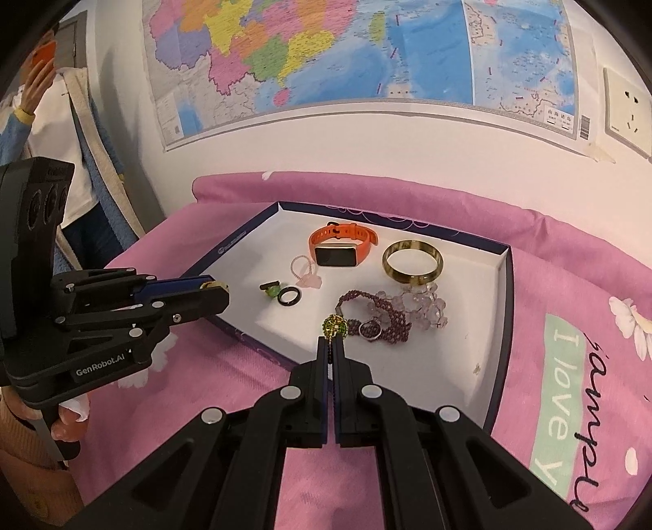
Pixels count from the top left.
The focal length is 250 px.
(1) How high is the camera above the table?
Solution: 16.6 cm.
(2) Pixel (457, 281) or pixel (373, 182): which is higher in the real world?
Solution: Pixel (373, 182).
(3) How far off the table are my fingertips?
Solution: 5.1 cm.
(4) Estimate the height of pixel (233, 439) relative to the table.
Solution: 9.3 cm.
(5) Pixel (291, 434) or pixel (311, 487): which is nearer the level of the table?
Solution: Pixel (311, 487).
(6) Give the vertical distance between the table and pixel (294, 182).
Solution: 2.5 cm.
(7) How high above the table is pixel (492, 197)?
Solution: 3.9 cm.
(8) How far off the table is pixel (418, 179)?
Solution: 4.1 cm.
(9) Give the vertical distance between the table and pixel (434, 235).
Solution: 1.8 cm.
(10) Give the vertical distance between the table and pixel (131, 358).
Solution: 9.6 cm.
